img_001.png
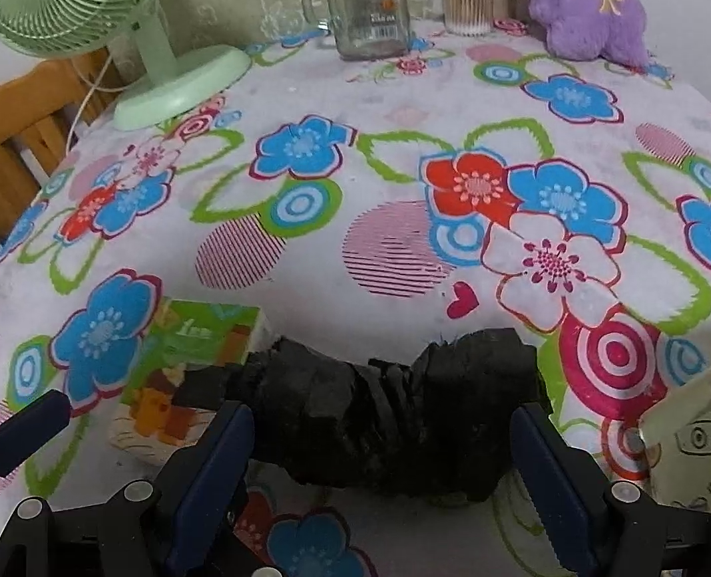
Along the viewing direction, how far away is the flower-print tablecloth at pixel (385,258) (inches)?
about 7.7 inches
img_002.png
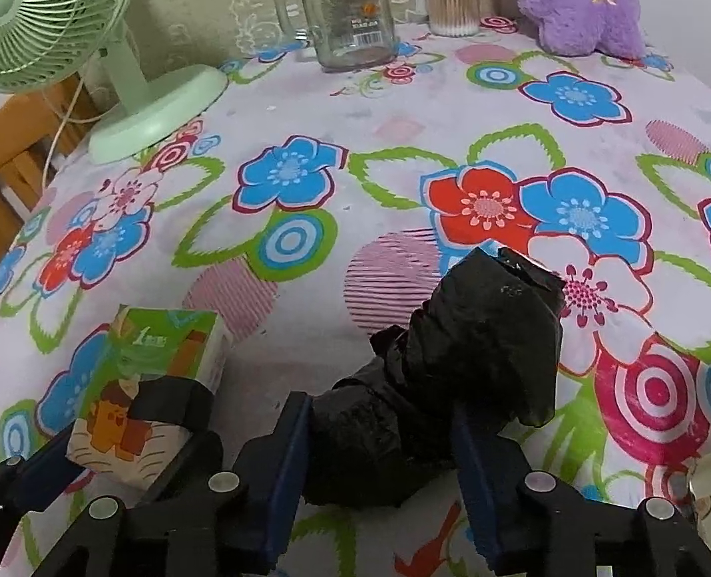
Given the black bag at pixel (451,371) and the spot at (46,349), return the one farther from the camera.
the spot at (46,349)
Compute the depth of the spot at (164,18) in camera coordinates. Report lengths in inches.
about 15.2 inches
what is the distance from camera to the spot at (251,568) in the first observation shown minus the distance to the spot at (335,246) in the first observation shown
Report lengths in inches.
about -5.2 inches
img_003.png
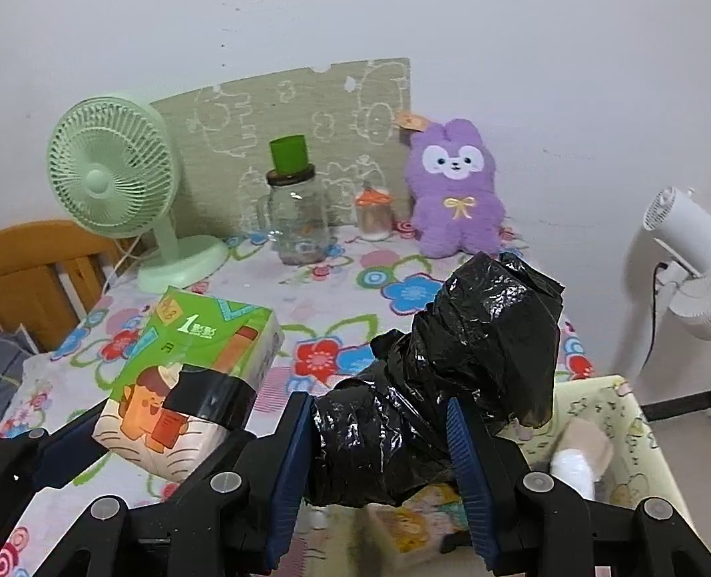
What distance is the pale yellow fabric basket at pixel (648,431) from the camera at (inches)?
about 7.2 inches
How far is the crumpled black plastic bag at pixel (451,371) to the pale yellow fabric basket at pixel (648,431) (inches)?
about 6.8 inches
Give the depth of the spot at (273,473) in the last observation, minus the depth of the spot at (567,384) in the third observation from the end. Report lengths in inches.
-2.4 inches
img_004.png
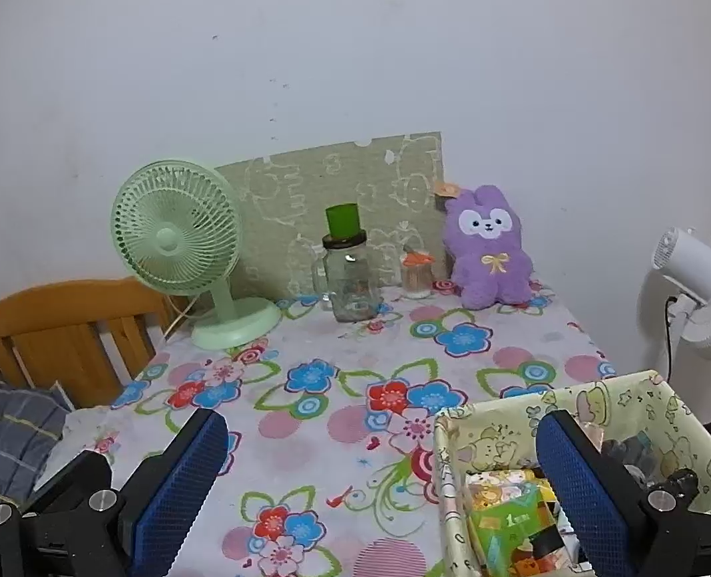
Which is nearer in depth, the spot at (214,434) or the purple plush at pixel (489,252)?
the spot at (214,434)
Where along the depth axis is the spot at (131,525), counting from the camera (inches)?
about 2.5 inches
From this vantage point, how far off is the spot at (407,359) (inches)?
about 21.5 inches
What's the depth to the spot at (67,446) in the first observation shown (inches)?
about 6.3 inches
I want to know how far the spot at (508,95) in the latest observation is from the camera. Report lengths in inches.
about 25.6 inches
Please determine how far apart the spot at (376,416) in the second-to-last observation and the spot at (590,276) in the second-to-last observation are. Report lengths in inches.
about 31.3 inches
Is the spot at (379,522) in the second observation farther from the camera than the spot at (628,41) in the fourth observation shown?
nope
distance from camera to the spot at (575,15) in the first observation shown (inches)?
about 11.3 inches
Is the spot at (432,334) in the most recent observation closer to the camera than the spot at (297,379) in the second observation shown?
nope
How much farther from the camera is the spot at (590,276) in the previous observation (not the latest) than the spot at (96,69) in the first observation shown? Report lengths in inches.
12.3 inches
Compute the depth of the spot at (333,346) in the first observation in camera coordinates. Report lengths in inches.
about 6.8 inches
